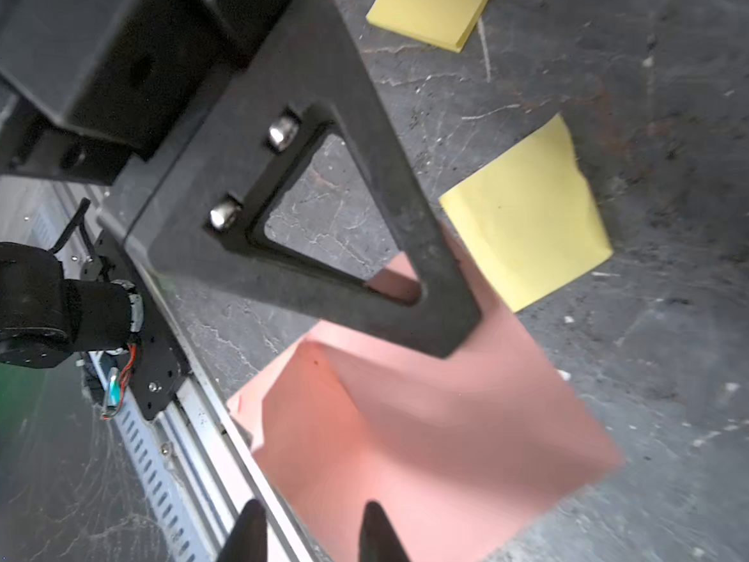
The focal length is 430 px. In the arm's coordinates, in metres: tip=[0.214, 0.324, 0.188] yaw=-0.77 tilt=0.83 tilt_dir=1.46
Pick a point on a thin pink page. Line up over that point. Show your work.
Thin pink page: at (464, 440)
Going straight down, the gripper lands at: (368, 492)
Error right in the image ≈ 0.024 m
Error up in the image ≈ 0.013 m
Image right, in the arm's axes = (cos(yaw), sin(yaw)) = (cos(-0.77), sin(-0.77)) = (0.718, -0.696)
Image up, in the arm's axes = (-sin(yaw), cos(yaw)) = (0.696, 0.718)
Move = error right · image right + error up · image up = 0.024 · (0.718, -0.696) + 0.013 · (0.696, 0.718) = (0.026, -0.007) m
Goal = tip + move = (0.214, 0.324) + (0.026, -0.007) = (0.240, 0.317) m
Distance to move = √(0.026² + (-0.007)²) = 0.027 m
Lined up already (within 0.02 m)? 0.027 ≥ 0.02, so no
